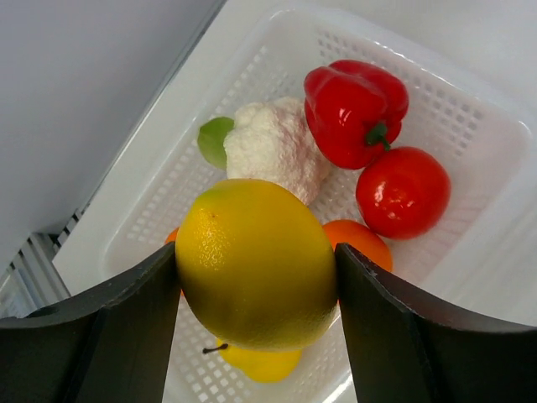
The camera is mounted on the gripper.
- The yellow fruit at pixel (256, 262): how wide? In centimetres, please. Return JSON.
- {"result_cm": 6.0}
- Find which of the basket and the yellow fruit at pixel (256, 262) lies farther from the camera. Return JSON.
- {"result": "basket"}
